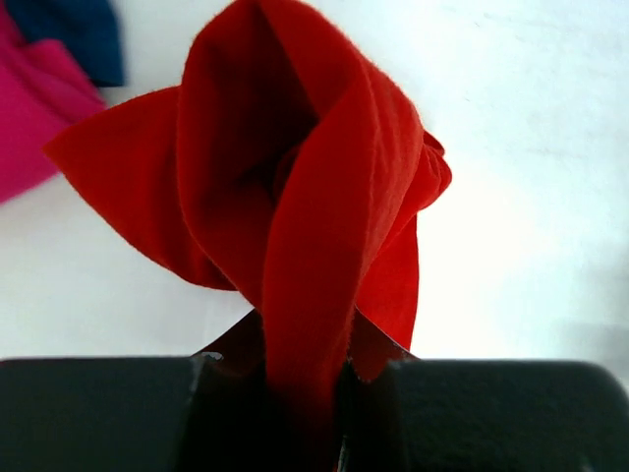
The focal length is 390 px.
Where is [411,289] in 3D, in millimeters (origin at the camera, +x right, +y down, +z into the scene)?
(74, 37, 287)

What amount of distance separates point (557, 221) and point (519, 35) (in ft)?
0.432

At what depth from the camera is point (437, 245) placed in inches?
11.19

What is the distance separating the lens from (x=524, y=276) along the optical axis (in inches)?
11.41

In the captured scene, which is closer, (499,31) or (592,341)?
(499,31)

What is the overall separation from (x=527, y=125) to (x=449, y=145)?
0.056 metres

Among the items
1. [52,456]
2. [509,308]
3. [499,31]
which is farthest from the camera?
[509,308]

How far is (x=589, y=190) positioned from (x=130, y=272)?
340mm

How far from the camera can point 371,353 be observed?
0.259 feet

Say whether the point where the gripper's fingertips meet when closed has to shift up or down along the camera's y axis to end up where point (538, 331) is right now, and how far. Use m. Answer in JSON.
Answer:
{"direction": "down", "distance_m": 0.055}

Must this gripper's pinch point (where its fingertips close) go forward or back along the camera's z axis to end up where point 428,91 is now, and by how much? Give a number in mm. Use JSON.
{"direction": "forward", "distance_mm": 113}

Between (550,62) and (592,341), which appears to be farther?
(592,341)

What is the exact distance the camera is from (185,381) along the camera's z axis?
3.4 cm

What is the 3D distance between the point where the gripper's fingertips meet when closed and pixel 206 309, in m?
0.168

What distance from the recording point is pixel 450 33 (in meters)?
0.254

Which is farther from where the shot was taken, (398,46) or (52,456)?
(398,46)

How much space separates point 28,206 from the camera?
27.5 cm

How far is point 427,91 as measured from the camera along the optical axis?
10.32 inches

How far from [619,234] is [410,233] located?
0.521ft

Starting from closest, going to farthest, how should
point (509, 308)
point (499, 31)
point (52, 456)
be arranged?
point (52, 456) → point (499, 31) → point (509, 308)

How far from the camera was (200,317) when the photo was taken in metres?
0.296

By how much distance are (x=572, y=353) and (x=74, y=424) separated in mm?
361

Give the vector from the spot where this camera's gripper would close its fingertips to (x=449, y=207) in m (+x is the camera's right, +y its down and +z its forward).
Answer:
(0.101, -0.039, 0.129)

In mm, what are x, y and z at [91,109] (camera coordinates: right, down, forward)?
(-127, -75, 226)

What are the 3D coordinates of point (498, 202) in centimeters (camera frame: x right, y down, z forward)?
(13.5, -2.6, 27.8)

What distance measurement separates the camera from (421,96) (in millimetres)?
263

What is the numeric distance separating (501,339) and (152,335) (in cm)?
26.9
